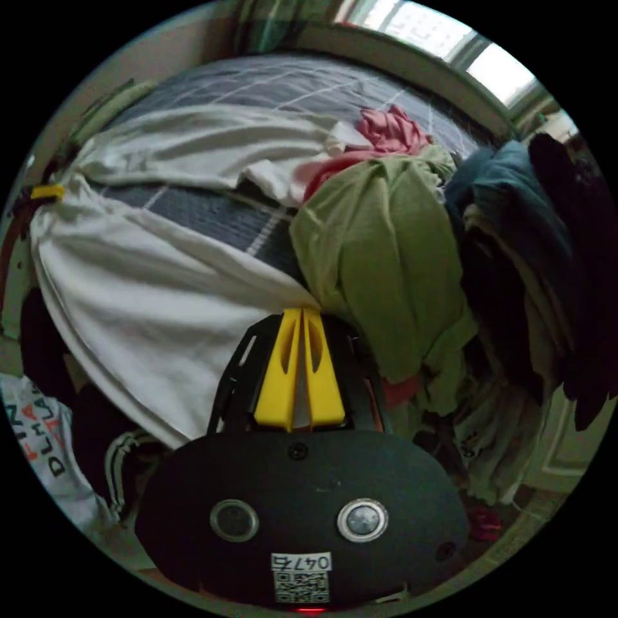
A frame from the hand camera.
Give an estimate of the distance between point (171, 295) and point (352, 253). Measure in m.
0.182 m
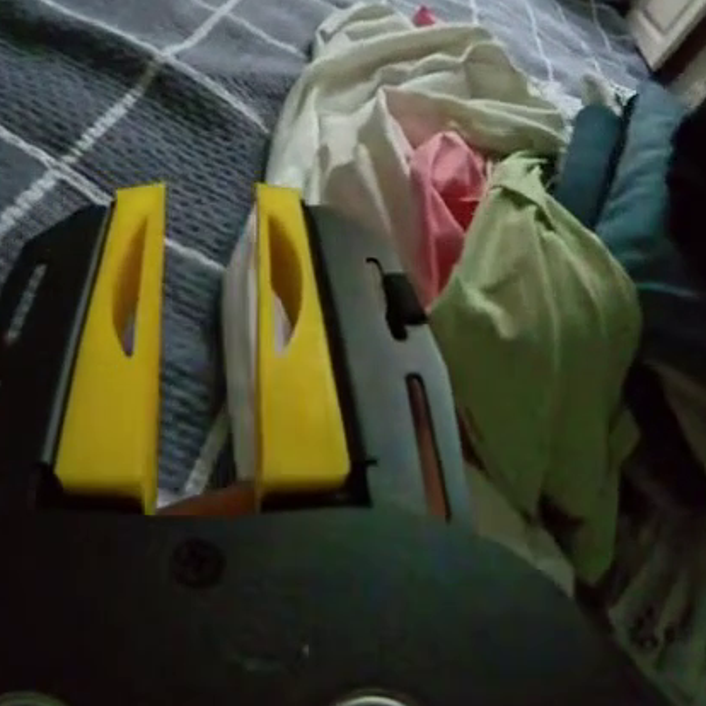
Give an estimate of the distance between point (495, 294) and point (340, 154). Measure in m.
0.165 m
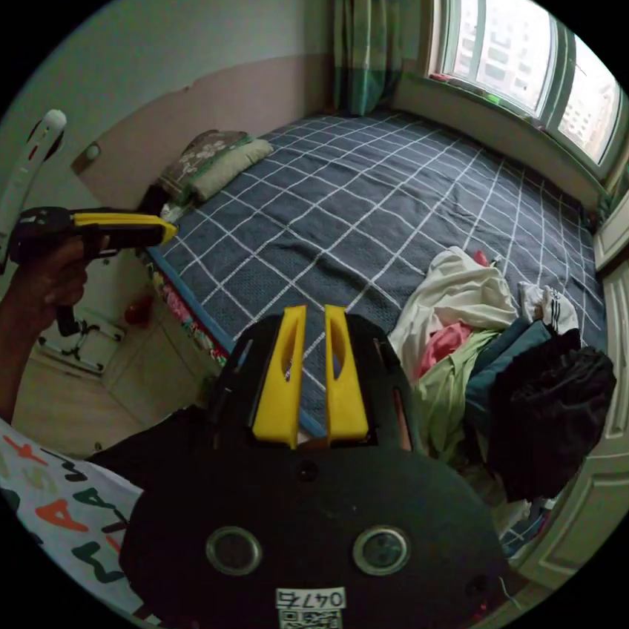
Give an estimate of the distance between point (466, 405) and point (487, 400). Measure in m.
0.042 m
